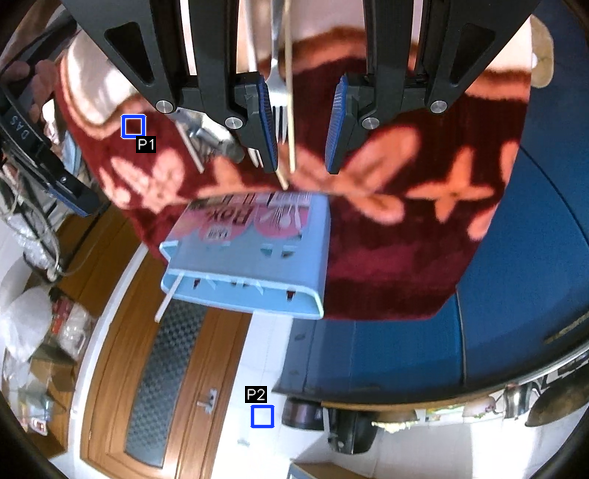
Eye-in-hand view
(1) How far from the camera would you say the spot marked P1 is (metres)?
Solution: 0.190 metres
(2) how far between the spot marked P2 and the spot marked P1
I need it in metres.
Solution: 1.574 metres
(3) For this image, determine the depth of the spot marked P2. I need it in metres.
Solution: 1.136 metres
